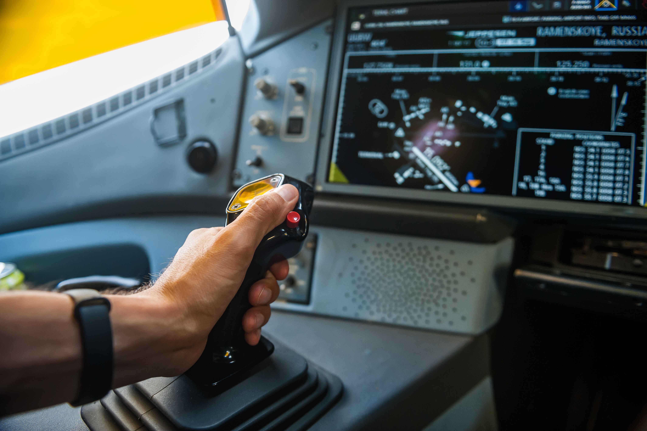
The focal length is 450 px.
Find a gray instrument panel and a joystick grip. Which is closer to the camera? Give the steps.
Gray instrument panel: at (284, 107), depth ~ 57.3 cm
Joystick grip: at (229, 323), depth ~ 34.0 cm
Compare the depths: 34.0 < 57.3
Closer to the camera: joystick grip
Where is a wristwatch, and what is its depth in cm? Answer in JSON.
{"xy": [93, 345], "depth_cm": 25.6}
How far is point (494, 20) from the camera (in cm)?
50.2
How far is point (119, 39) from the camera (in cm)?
62.2
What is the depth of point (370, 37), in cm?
54.7
